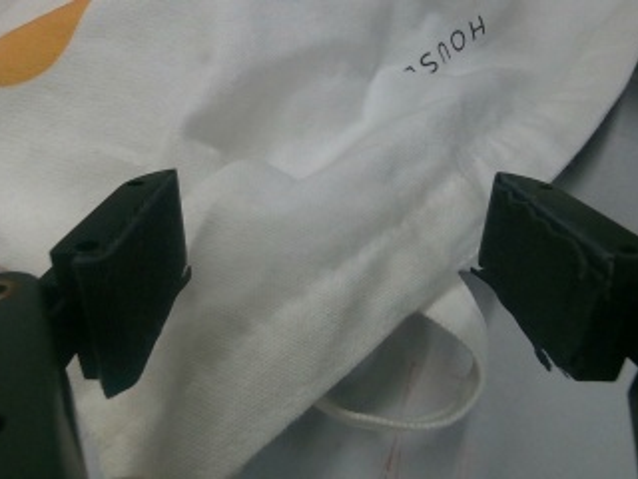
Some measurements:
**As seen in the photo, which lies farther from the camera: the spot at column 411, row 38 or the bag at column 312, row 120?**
The spot at column 411, row 38

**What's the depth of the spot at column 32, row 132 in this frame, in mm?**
148 mm

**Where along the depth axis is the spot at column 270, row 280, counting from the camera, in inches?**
4.2 in

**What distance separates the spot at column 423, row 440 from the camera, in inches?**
5.8 in

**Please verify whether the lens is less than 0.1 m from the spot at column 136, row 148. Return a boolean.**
False

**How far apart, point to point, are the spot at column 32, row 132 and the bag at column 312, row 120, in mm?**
99 mm

